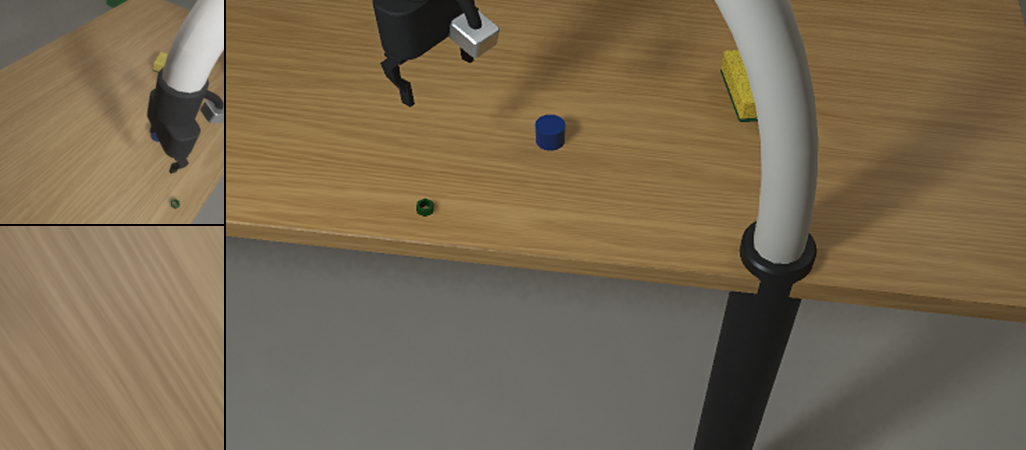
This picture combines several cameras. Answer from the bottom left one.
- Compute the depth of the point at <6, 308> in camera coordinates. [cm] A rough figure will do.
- I'd estimate 26 centimetres.
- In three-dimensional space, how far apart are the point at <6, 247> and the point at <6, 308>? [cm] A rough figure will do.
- The distance is about 3 centimetres.
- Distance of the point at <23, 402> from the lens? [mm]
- That's 263 millimetres.
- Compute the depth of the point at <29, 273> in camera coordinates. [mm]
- 250 millimetres or so.
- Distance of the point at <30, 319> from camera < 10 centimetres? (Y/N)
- N
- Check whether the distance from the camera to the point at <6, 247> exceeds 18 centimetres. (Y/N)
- Y
